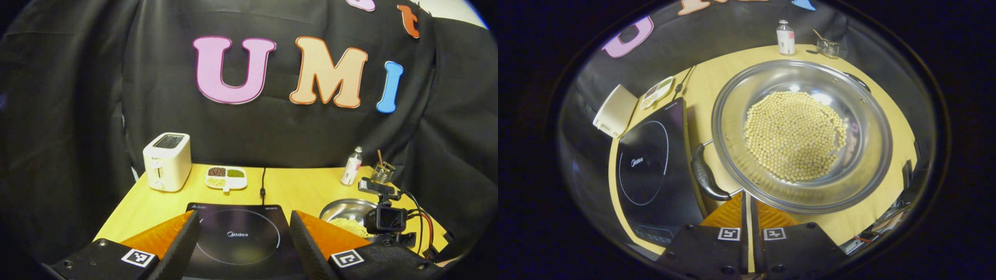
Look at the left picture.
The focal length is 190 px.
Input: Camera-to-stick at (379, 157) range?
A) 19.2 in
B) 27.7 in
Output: B) 27.7 in
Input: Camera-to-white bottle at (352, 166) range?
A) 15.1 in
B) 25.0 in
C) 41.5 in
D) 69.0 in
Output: B) 25.0 in
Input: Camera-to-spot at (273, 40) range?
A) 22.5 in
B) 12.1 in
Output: A) 22.5 in
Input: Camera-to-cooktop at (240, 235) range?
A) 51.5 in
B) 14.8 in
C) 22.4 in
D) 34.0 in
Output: B) 14.8 in
